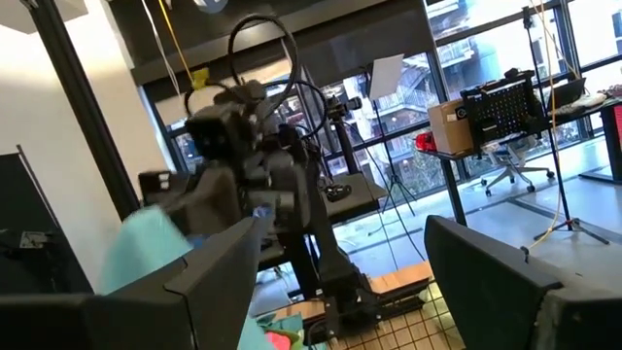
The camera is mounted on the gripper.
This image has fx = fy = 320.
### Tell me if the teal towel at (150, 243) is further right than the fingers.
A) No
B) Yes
A) No

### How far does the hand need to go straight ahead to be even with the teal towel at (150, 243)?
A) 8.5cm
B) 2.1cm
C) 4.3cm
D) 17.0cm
A) 8.5cm

